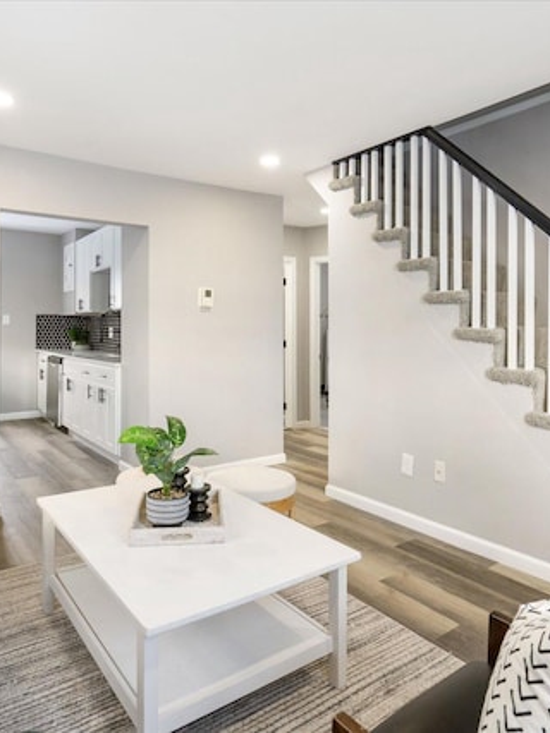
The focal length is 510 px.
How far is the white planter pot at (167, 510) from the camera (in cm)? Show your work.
Opposite edges: (144, 507), (189, 507)
Real size ≈ 15.7 cm
Size in the image = 189 − 144 = 45 px
Distance = focal length × real size ÷ size in the image = 510 × 15.7 ÷ 45 = 177.9 cm
